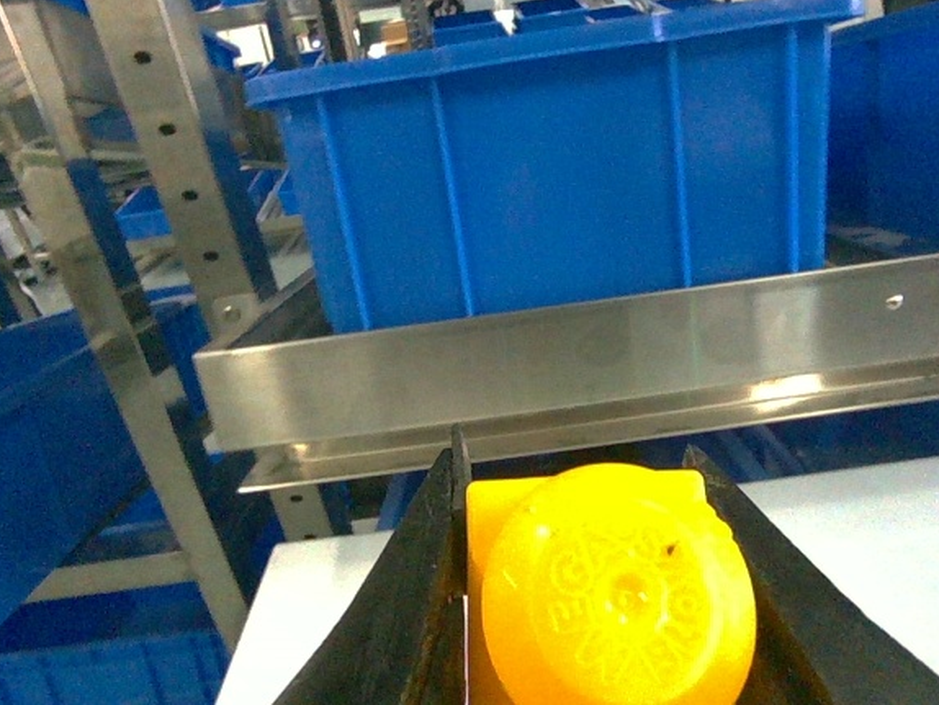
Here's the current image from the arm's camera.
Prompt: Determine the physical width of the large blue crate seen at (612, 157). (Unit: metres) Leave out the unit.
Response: 0.153

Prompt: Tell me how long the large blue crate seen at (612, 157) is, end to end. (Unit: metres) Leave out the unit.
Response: 0.310

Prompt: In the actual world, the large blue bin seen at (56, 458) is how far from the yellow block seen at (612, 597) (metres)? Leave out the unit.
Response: 0.695

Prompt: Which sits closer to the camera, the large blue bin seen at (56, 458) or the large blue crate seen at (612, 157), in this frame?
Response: large blue crate

